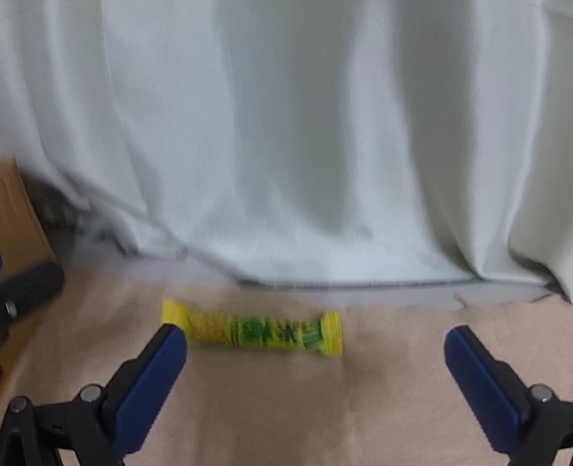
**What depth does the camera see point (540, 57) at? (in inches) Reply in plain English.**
Looks like 6.1 inches.

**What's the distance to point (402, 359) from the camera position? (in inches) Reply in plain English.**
Close to 8.7 inches.

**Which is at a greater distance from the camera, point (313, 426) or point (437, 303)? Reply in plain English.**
That would be point (437, 303).

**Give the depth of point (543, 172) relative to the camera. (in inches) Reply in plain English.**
Around 8.5 inches.

